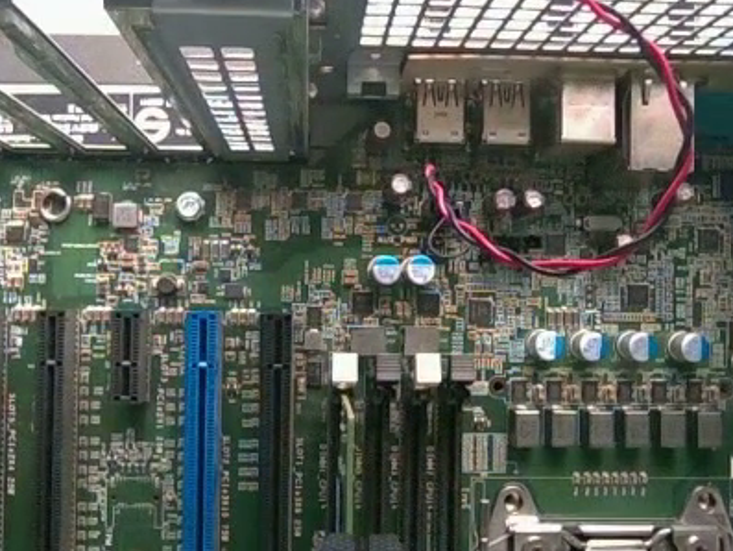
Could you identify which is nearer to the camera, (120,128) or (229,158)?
(120,128)

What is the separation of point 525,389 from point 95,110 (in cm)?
13.9

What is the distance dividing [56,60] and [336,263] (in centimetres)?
10.4

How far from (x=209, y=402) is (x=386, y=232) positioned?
0.070 meters

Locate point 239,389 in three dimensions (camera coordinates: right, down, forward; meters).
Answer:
(-0.037, 0.033, 0.207)

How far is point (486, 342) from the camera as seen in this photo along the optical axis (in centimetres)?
21.4

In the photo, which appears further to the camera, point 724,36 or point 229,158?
point 229,158

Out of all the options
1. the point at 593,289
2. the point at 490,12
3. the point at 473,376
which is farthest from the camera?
the point at 593,289

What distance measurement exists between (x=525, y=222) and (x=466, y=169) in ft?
0.075

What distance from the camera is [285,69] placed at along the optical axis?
12.6cm

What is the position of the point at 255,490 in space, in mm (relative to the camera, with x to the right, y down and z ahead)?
(-32, 62, 207)

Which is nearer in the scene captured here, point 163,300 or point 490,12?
point 490,12

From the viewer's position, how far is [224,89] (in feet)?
0.451

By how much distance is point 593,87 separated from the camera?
18.9 cm

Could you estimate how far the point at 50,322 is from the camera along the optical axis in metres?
0.196

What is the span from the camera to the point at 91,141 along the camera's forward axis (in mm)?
196

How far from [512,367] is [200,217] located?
10.0 cm

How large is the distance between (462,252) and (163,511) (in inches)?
4.49

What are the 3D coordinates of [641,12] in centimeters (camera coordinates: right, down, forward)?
(5.8, -5.5, 15.5)

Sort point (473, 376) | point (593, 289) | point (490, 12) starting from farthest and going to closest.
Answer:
1. point (593, 289)
2. point (473, 376)
3. point (490, 12)

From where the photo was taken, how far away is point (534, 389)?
0.214 metres

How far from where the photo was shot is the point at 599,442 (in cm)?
20.9

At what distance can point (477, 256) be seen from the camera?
0.215 m
